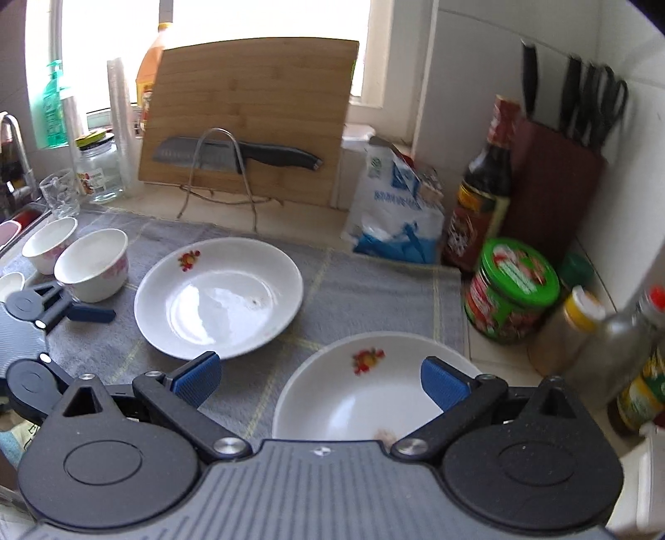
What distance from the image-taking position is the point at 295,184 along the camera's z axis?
39.9cm

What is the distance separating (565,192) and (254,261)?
388mm

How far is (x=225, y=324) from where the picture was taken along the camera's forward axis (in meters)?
0.30

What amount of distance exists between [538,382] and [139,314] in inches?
16.61

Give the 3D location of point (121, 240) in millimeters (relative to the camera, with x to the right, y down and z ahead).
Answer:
(-253, -56, 328)

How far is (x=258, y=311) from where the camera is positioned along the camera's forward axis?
0.31m

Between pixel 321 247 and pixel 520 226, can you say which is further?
pixel 321 247

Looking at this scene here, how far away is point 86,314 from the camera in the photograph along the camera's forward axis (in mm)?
226

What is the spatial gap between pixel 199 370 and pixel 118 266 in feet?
0.88

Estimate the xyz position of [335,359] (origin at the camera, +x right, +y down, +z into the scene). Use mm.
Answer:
(11, 61, 246)

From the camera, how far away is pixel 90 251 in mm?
328

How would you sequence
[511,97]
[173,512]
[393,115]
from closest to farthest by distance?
[173,512], [511,97], [393,115]

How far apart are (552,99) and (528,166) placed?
0.428 ft

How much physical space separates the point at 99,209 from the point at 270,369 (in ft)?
1.64

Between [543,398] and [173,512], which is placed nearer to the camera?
[173,512]

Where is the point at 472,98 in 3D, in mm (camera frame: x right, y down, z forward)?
(209, -258, 333)

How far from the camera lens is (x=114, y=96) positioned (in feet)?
1.27

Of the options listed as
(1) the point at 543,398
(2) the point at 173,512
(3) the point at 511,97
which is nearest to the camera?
(2) the point at 173,512

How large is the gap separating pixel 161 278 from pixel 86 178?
1.265 ft

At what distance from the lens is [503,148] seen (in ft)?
0.92

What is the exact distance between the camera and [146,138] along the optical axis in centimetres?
42.7

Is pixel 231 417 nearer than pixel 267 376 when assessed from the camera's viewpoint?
Yes

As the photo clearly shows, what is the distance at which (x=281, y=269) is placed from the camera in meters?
0.34
